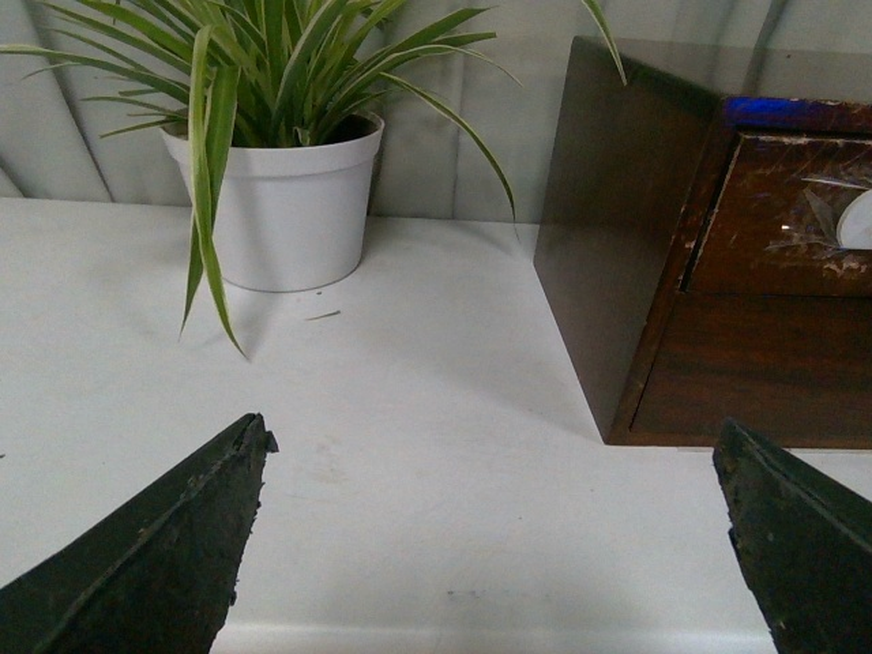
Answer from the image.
(1) In this picture, how far from the camera is the drawer at (767, 244)?
Options: 261mm | 564mm
Solution: 261mm
(2) how much left or right till im lined up with the plant pot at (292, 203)
Options: left 121mm | right 121mm
Solution: left 121mm
(3) The drawer at (767, 244): left or right of the hand?
Options: right | left
Solution: right
